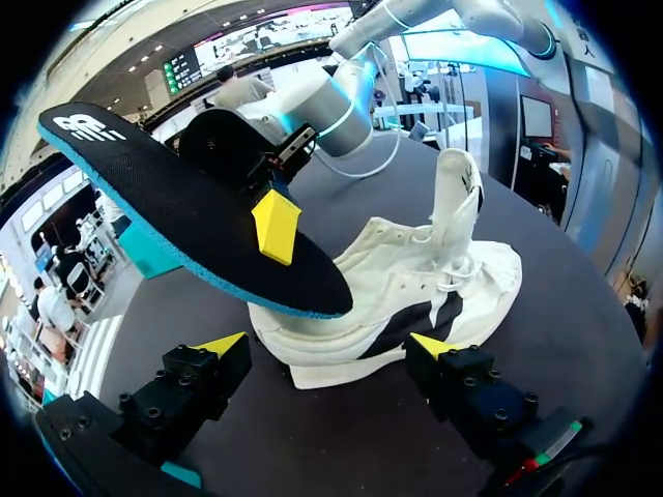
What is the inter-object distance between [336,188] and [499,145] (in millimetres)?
1860

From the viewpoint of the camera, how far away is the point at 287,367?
214 mm

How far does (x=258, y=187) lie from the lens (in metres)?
0.165

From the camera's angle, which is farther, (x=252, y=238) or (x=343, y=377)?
(x=343, y=377)

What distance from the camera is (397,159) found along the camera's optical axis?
2.002 feet

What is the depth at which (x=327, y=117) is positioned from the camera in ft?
0.836

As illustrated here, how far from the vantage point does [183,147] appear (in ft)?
0.459

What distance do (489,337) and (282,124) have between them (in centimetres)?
35.2

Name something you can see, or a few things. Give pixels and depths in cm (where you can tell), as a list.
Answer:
- shoe (414, 281): 13.5 cm
- insole (177, 222)

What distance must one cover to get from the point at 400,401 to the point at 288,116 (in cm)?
34.9

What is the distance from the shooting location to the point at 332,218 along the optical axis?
0.422 m

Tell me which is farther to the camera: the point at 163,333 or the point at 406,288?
the point at 163,333

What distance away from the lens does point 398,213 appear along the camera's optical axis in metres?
0.385

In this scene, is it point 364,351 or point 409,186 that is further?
point 409,186

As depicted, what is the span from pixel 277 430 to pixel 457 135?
86.32 inches

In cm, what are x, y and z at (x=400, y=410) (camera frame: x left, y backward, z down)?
(-6.4, -15.3, 14.1)

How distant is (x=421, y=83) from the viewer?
65.52 inches

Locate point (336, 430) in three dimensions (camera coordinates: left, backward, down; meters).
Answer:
(-0.006, -0.151, 0.160)
